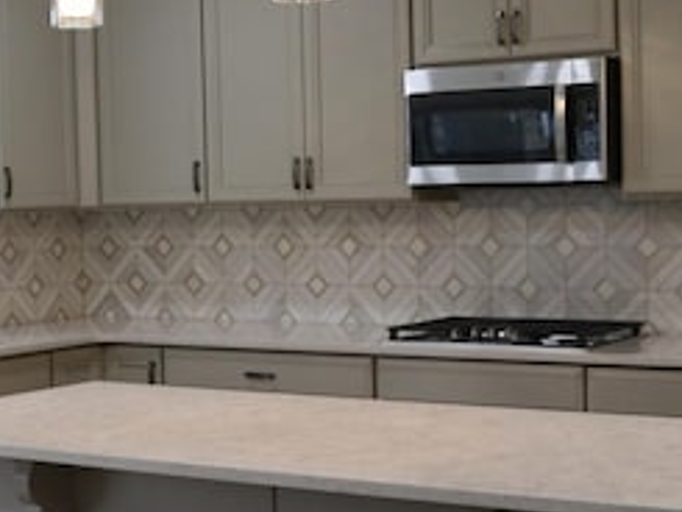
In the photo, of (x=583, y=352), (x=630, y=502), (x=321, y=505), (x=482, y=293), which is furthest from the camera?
(x=482, y=293)

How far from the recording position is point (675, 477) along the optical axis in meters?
2.70

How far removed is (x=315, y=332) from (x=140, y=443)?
2.51 metres

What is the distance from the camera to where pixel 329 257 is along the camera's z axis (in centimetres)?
594

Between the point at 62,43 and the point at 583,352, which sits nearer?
the point at 583,352

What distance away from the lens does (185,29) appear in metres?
5.84

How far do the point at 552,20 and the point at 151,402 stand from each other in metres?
2.05

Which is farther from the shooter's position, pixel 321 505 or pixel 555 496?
pixel 321 505

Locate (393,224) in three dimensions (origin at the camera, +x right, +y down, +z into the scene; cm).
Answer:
(19, -12, 579)

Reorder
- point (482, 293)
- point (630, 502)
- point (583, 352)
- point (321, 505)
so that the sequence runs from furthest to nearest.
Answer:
point (482, 293) → point (583, 352) → point (321, 505) → point (630, 502)

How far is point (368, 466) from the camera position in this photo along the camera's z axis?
2869 millimetres

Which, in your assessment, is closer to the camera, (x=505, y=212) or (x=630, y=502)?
(x=630, y=502)

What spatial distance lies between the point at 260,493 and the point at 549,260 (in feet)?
8.09

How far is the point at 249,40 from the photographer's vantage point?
5.69 m

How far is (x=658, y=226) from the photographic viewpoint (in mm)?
5275

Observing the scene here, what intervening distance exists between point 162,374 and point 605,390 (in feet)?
5.55

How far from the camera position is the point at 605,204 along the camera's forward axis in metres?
5.36

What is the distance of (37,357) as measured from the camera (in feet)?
17.8

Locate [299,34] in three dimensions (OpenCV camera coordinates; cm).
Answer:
(-15, -79, 558)

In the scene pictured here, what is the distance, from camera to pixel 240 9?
571 cm

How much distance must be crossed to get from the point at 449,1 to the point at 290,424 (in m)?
2.29

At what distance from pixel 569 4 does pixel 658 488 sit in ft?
8.89

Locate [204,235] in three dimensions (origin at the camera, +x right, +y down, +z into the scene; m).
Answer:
(-0.55, -0.08, 6.21)
